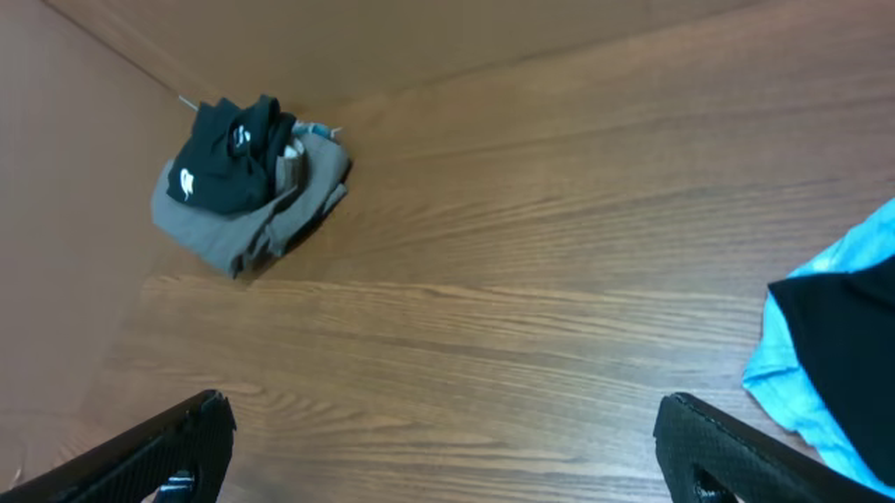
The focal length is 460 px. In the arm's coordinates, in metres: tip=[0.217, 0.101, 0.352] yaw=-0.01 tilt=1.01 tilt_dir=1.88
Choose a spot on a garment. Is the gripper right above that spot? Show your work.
Garment: at (778, 384)
Where the gripper would land: (638, 481)
Error right in the picture ≈ 0.118 m
Error up in the picture ≈ 0.067 m
Picture right, in the arm's axes = (cos(yaw), sin(yaw)) = (cos(-0.01), sin(-0.01)) = (1.000, -0.010)
Picture up, in the arm's axes = (-sin(yaw), cos(yaw)) = (0.010, 1.000)
Move = error right × picture right + error up × picture up = 0.118 × (1.000, -0.010) + 0.067 × (0.010, 1.000) = (0.119, 0.066) m
Target = tip + move = (0.217, 0.101) + (0.119, 0.066) = (0.336, 0.167) m
Distance to move = √(0.119² + 0.066²) = 0.136 m
Lined up (within 0.02 m)? 0.136 ≥ 0.02, so no
